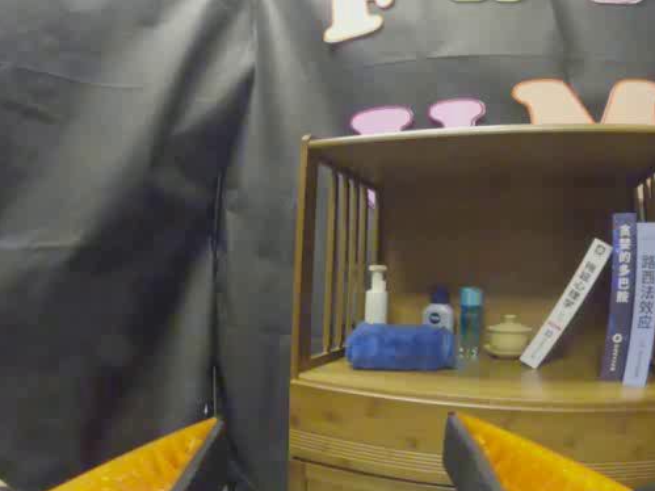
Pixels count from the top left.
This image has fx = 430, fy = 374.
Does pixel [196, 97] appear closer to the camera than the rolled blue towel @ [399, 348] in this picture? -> No
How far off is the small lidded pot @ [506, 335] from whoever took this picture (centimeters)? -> Approx. 69.9 centimeters
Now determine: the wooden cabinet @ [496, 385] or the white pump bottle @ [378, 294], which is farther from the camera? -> The white pump bottle
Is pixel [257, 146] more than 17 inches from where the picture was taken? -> Yes
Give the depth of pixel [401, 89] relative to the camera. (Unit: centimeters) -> Approx. 99.6 centimeters
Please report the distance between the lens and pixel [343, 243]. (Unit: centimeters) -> Approx. 76.2 centimeters
